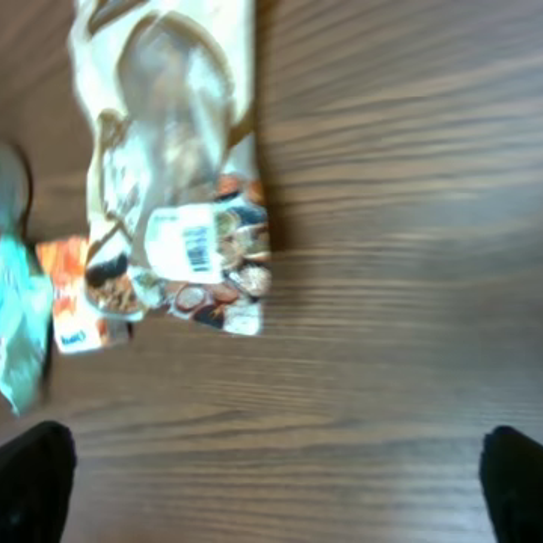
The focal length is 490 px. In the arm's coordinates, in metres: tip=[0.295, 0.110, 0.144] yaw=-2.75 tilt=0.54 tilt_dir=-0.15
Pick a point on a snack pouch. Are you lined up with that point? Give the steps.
Snack pouch: at (162, 53)
Going straight down, the gripper lands at: (432, 298)
Offset right in the picture ≈ -0.123 m
Offset up in the picture ≈ 0.114 m
Picture right, in the arm's axes = (cos(yaw), sin(yaw)) = (cos(-2.75), sin(-2.75)) = (-0.924, -0.382)
Picture up, in the arm's axes = (-sin(yaw), cos(yaw)) = (0.382, -0.924)
Move = offset right × picture right + offset up × picture up = -0.123 × (-0.924, -0.382) + 0.114 × (0.382, -0.924) = (0.157, -0.058) m
New position = tip + move = (0.295, 0.110) + (0.157, -0.058) = (0.452, 0.052) m
Distance to move = √(0.157² + (-0.058)²) = 0.167 m
Lined up (within 0.02 m)? 0.167 ≥ 0.02, so no
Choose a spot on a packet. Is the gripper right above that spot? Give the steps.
Packet: at (85, 332)
Going straight down, the gripper lands at: (432, 298)
Offset right in the picture ≈ -0.207 m
Offset up in the picture ≈ -0.039 m
Picture right, in the arm's axes = (cos(yaw), sin(yaw)) = (cos(-2.75), sin(-2.75)) = (-0.924, -0.382)
Picture up, in the arm's axes = (-sin(yaw), cos(yaw)) = (0.382, -0.924)
Move = offset right × picture right + offset up × picture up = -0.207 × (-0.924, -0.382) + (-0.039) × (0.382, -0.924) = (0.176, 0.115) m
New position = tip + move = (0.295, 0.110) + (0.176, 0.115) = (0.471, 0.225) m
Distance to move = √(0.176² + 0.115²) = 0.210 m
Lined up (within 0.02 m)? 0.210 ≥ 0.02, so no
